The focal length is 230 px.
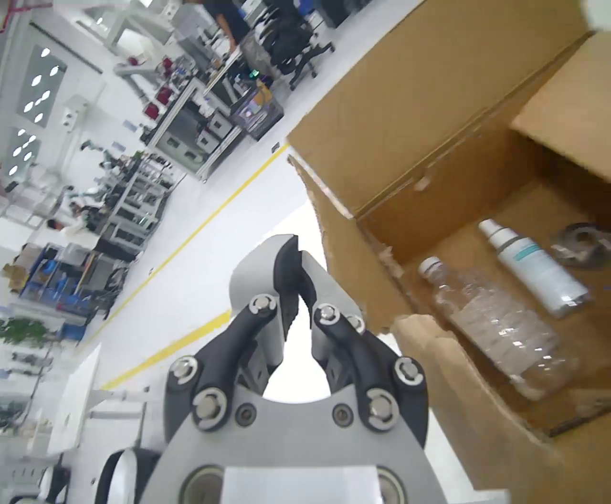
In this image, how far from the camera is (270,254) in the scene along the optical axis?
110mm

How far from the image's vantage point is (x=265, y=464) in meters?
0.053

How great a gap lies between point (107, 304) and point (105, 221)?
1.641m

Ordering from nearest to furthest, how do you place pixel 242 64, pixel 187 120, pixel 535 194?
pixel 535 194
pixel 242 64
pixel 187 120

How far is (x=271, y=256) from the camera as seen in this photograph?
0.356 ft

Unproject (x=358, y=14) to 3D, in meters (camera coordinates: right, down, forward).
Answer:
(0.701, -2.785, 2.454)

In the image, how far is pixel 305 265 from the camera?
118 millimetres

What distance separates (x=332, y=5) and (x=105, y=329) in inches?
235.73

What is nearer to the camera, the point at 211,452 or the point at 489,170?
the point at 211,452

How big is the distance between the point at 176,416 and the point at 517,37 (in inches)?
14.66

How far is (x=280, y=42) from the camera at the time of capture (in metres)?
2.307

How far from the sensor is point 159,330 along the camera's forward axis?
94.22 inches

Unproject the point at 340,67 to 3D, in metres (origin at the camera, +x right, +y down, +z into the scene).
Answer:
(0.417, -1.822, 2.150)

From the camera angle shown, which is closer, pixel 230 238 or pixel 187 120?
pixel 230 238

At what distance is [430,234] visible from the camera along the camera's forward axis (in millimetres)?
325

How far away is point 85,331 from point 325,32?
7.698m

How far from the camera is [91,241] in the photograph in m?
3.935
